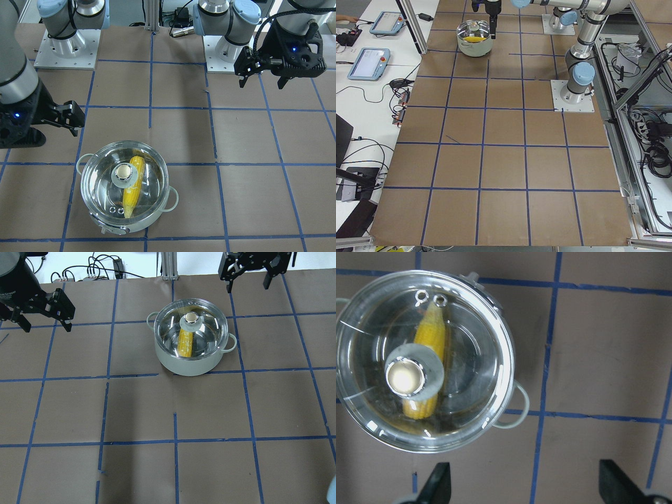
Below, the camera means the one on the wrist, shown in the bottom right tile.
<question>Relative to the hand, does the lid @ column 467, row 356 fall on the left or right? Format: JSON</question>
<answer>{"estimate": "left"}</answer>
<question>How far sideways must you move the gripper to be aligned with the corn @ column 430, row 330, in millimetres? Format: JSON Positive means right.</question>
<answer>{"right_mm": -125}</answer>
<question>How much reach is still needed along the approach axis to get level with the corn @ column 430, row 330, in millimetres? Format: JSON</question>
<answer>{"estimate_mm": 214}</answer>
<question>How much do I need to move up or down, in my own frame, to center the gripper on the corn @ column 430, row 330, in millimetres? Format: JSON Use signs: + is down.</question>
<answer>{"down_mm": -110}</answer>
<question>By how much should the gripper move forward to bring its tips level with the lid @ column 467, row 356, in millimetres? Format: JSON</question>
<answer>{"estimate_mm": 263}</answer>
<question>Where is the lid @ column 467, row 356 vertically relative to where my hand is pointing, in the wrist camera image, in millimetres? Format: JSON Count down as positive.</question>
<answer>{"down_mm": -71}</answer>
